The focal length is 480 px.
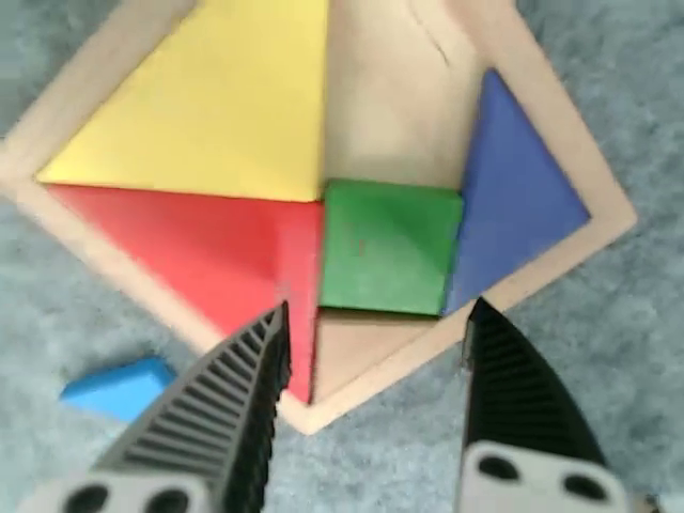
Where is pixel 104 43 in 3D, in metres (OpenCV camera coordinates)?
(-0.055, -0.050, 0.112)

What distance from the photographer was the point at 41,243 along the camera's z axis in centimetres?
14.4

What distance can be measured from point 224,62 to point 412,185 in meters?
0.057

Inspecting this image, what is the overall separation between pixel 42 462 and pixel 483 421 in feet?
0.581

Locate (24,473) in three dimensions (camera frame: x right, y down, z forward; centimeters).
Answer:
(-12.3, 8.4, 18.6)

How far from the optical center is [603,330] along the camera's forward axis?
6.27 inches

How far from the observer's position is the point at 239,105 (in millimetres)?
118

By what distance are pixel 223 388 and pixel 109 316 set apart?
0.264 ft

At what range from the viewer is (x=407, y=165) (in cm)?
13.3

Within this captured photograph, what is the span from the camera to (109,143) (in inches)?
4.77

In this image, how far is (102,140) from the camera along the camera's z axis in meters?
0.121

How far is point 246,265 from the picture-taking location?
0.136 metres

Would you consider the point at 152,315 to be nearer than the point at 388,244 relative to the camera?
No

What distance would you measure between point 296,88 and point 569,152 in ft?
0.234

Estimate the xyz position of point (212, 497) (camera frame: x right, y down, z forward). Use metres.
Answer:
(-0.019, 0.035, 0.070)

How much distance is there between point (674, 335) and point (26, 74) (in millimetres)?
208

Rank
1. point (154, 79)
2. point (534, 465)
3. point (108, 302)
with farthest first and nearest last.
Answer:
1. point (108, 302)
2. point (154, 79)
3. point (534, 465)

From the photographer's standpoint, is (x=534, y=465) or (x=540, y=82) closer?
(x=534, y=465)

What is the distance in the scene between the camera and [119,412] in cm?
16.2

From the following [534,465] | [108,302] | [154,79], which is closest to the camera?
[534,465]

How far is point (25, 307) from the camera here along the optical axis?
0.504 feet

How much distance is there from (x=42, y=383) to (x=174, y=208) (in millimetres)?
90
